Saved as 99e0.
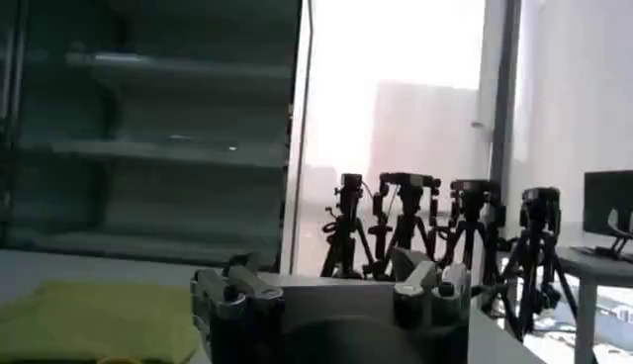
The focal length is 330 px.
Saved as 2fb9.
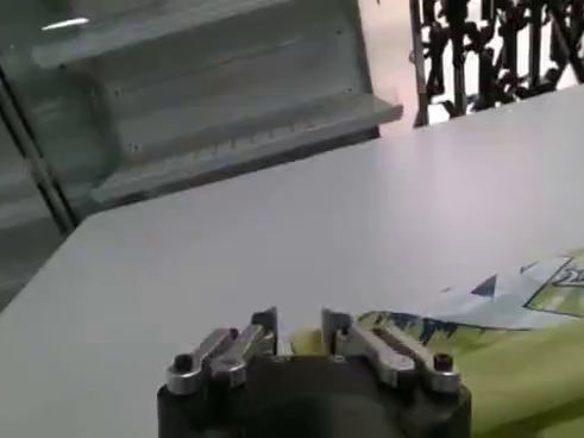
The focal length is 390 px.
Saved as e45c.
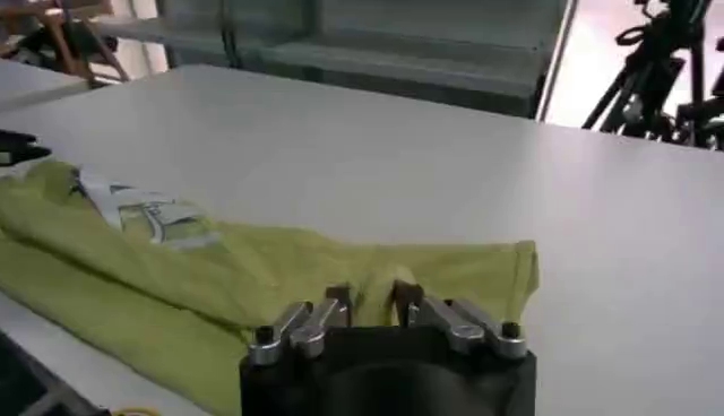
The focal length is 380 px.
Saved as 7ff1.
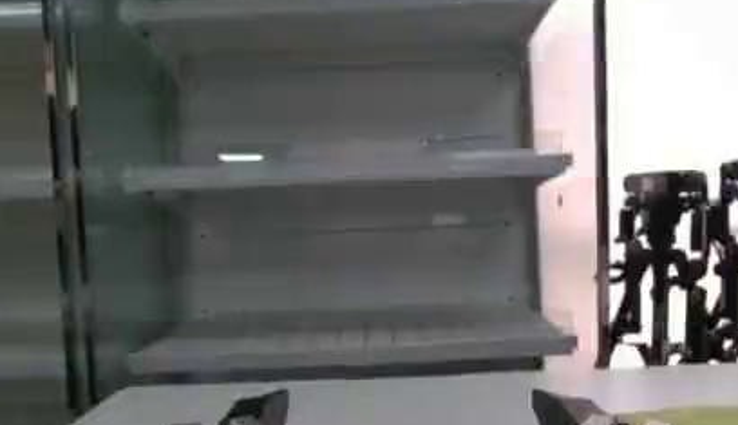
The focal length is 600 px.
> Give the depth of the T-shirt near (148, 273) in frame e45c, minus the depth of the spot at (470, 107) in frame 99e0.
-1.49 metres
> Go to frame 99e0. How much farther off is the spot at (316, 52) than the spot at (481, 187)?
0.39 metres
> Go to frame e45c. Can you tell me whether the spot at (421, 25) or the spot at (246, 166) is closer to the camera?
The spot at (246, 166)
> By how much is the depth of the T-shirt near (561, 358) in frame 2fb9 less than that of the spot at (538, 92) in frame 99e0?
1.56 metres
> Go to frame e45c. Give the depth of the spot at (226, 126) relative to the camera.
0.56 metres
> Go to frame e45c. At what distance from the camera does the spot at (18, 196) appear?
0.36 metres
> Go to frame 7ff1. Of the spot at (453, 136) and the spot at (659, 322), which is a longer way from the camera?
The spot at (453, 136)
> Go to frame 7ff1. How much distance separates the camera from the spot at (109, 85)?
1.21 metres
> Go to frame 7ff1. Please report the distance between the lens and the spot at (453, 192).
1.53 metres
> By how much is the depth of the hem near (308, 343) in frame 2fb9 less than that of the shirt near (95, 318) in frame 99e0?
0.21 metres
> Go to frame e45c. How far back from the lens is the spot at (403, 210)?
0.38 metres
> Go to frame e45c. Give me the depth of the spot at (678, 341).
0.25 metres
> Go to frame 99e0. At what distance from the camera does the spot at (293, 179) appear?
1.15 metres
